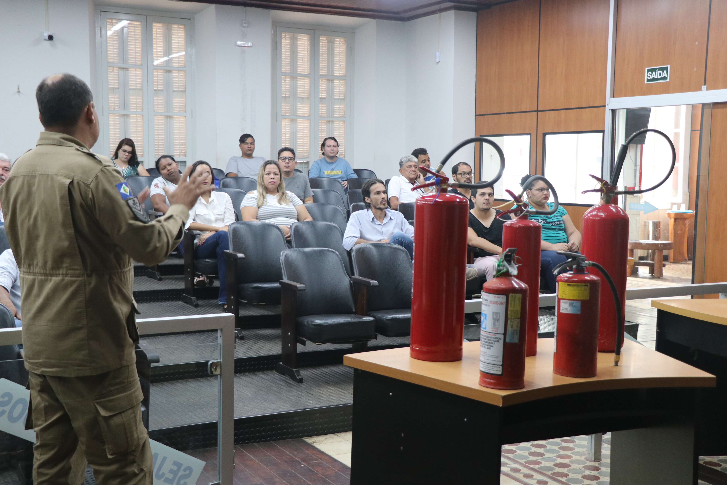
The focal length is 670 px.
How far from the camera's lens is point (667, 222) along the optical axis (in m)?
6.70

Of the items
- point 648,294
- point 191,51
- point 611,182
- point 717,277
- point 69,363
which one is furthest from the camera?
point 191,51

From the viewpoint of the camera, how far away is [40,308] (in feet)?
5.36

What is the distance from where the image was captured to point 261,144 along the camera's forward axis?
9188 mm

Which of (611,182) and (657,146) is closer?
(611,182)

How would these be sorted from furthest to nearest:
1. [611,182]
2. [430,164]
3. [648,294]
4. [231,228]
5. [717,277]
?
1. [430,164]
2. [717,277]
3. [231,228]
4. [648,294]
5. [611,182]

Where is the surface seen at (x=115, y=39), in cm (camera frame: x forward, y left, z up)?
(899, 332, 272)

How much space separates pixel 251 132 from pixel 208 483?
730cm

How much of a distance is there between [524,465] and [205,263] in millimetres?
2841

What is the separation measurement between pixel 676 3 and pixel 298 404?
227 inches

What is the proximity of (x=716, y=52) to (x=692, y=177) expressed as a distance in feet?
3.89

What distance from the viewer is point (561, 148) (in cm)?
827

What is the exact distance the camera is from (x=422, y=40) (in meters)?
9.86

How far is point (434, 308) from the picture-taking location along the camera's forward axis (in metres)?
1.63

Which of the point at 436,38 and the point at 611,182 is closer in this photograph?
the point at 611,182

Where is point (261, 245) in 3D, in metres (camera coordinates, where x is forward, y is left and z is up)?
(4.67, 0.71, -0.02)

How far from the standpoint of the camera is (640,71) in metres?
7.11

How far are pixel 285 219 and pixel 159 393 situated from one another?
11.0ft

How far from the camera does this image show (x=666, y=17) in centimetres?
681

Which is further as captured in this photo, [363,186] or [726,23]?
[726,23]

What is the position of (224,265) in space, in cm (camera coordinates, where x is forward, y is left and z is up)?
(473, 98, -17)

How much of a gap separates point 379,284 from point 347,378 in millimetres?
667

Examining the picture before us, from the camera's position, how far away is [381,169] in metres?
10.4
